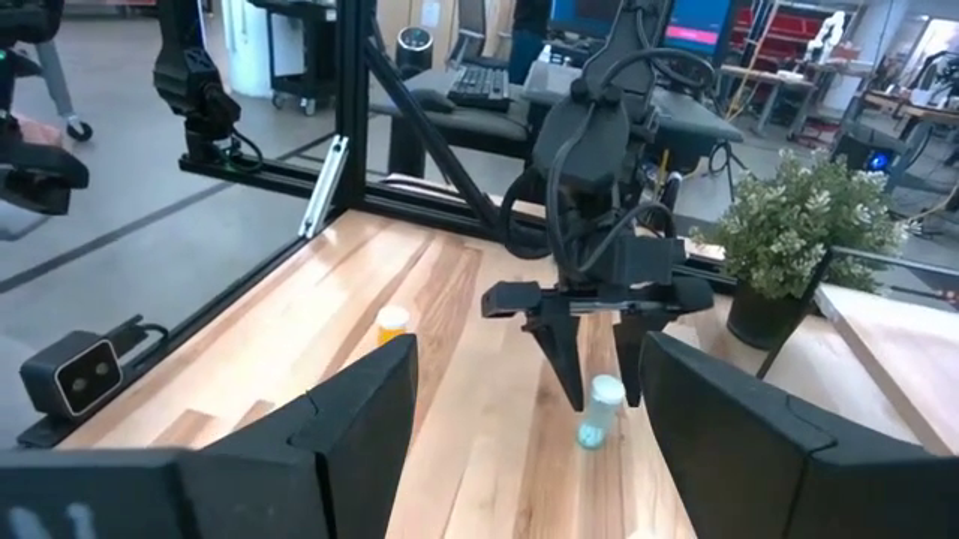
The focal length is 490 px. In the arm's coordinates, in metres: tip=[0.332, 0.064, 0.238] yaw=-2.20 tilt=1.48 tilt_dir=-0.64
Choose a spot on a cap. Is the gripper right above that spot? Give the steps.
Cap: pixel (604, 394)
Going straight down, the gripper lands: below the picture
Gap right in the picture ≈ 0.108 m
Gap up in the picture ≈ 0.207 m
Picture right, in the arm's axes = (cos(yaw), sin(yaw)) = (cos(-2.20), sin(-2.20)) = (-0.589, -0.808)
Picture up, in the arm's axes = (-sin(yaw), cos(yaw)) = (0.808, -0.589)
Move = gap right × picture right + gap up × picture up = 0.108 × (-0.589, -0.808) + 0.207 × (0.808, -0.589) = (0.104, -0.209) m
New position = tip + move = (0.332, 0.064) + (0.104, -0.209) = (0.436, -0.145) m
Distance to move = √(0.104² + (-0.209)²) = 0.233 m
Lined up (within 0.02 m)? 0.233 ≥ 0.02, so no
